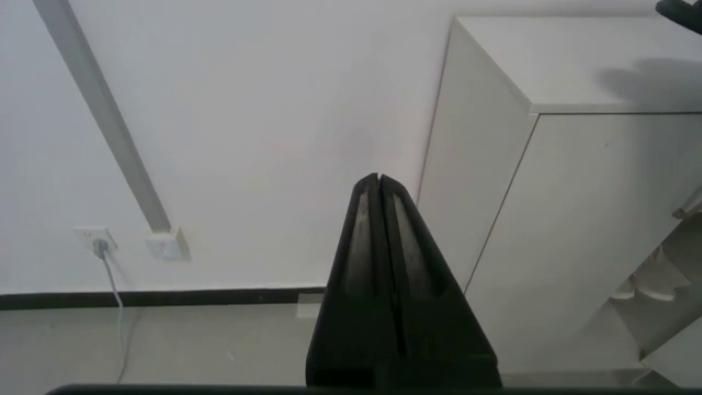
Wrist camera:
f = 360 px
What's the depth of pixel (74, 346) in this frame in cm? Tell me briefly.
Answer:
It's about 102.8 centimetres away.
What's the depth of the cabinet near (572, 188) in this frame in cm? Tell me briefly.
Answer:
It's about 43.8 centimetres away.
What's the depth of the white shelf near (592, 209) in this frame in cm? Tell me briefly.
Answer:
It's about 46.9 centimetres away.
What's the depth of pixel (115, 229) in this frame in cm? Tell me briefly.
Answer:
It's about 89.3 centimetres away.
What's the depth of pixel (231, 248) in this frame in cm? Tell me briefly.
Answer:
It's about 95.9 centimetres away.
What's the depth of pixel (150, 127) in this frame in cm? Tell me briefly.
Answer:
It's about 70.9 centimetres away.
Tell me if pixel (679, 285) is farther away than pixel (79, 248). Answer yes or no.
Answer:
no
